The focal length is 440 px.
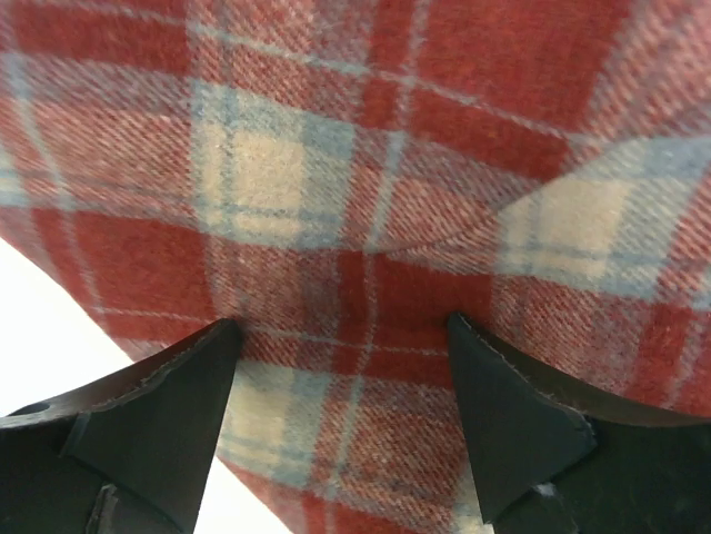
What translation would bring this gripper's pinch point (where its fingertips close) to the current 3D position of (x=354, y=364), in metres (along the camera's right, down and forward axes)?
(0.004, 0.014, 0.004)

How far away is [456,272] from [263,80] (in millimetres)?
74

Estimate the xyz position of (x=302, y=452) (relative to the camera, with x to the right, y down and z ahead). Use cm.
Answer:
(-2.1, 7.0, 17.0)

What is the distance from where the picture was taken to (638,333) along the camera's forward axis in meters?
0.126

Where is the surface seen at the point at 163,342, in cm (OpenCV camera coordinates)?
(-7.1, 2.6, 16.1)

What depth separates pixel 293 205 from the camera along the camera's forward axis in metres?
0.125

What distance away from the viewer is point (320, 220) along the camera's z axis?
0.415ft

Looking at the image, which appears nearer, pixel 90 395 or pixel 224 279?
pixel 90 395

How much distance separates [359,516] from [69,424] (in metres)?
0.142

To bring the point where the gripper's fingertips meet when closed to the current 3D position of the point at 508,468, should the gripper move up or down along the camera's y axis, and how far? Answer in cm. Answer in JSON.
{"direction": "down", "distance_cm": 2.3}

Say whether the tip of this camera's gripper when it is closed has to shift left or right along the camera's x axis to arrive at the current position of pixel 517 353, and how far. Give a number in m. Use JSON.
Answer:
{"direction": "right", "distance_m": 0.044}

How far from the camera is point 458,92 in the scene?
0.353ft

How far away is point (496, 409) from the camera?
0.100 metres

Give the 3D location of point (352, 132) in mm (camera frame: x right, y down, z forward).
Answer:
(-1, -36, 115)

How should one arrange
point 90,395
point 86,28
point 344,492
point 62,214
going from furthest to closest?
point 344,492
point 62,214
point 86,28
point 90,395

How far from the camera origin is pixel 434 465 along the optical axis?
0.163 meters

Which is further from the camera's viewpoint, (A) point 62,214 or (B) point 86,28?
(A) point 62,214

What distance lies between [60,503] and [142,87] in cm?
9.7

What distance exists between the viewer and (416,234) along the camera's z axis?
0.409ft

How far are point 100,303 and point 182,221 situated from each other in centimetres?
5.4

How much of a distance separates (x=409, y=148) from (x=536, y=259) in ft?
0.157

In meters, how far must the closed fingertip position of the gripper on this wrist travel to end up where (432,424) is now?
0.049

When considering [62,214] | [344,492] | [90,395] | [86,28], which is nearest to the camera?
[90,395]

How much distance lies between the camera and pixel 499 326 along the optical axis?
0.136 metres

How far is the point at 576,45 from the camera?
100 millimetres

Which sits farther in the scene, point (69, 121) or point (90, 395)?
point (69, 121)

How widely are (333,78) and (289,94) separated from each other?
12 mm
